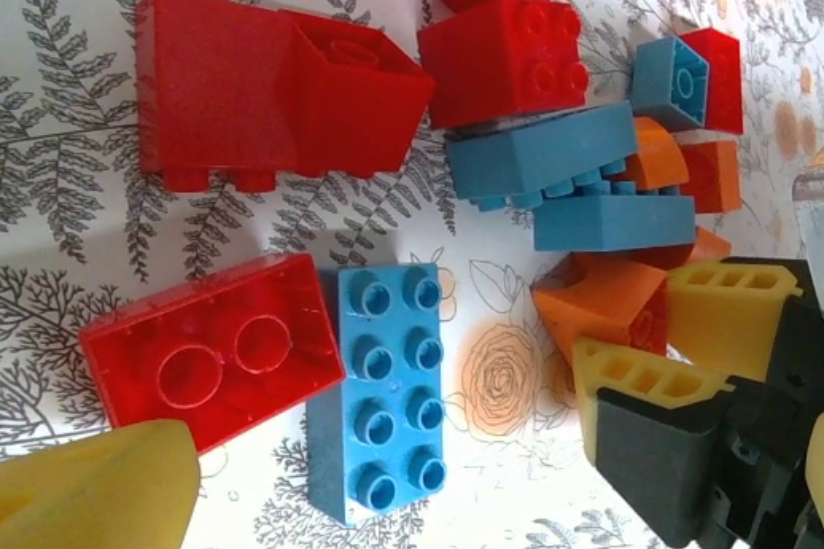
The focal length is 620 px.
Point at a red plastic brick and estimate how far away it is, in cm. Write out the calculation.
Location: (207, 368)
Edge pixels: (103, 402), (327, 316)
Apparent span = √((327 − 103)² + (402 − 316)²) = 240 px
Real span ≈ 4.7 cm
Distance from the camera = focal length × real span ÷ apparent span = 620 × 4.7 ÷ 240 = 12.1 cm
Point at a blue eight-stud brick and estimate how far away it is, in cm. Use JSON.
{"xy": [377, 384], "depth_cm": 15.8}
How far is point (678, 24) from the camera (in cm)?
31.1
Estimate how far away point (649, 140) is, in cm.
23.6
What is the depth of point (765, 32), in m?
0.389
